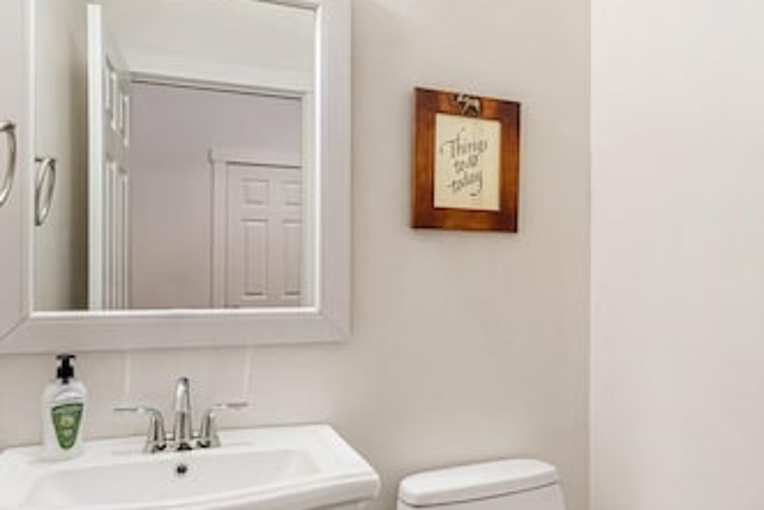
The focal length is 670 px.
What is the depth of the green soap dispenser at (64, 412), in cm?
128.1
